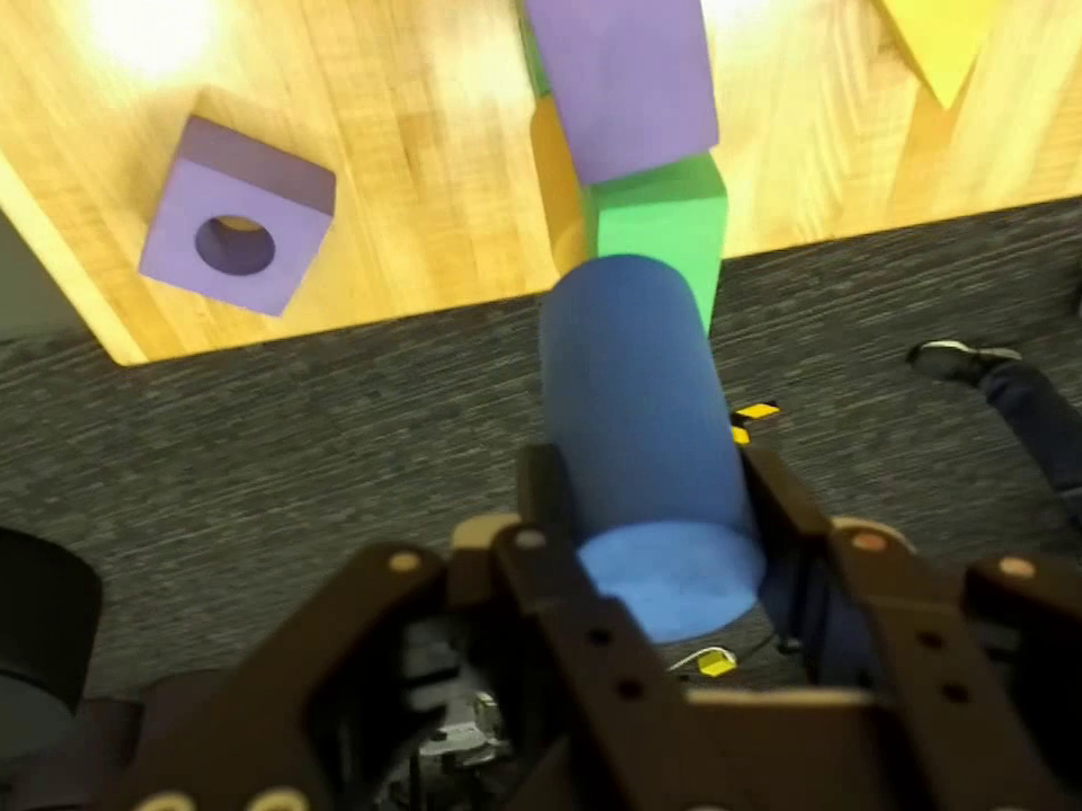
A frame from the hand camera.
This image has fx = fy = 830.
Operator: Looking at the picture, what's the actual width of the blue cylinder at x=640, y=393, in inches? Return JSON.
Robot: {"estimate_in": 1.3}
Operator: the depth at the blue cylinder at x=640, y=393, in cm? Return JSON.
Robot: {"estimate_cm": 16.0}
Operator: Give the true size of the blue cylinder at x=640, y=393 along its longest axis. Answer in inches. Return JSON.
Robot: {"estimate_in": 3.3}
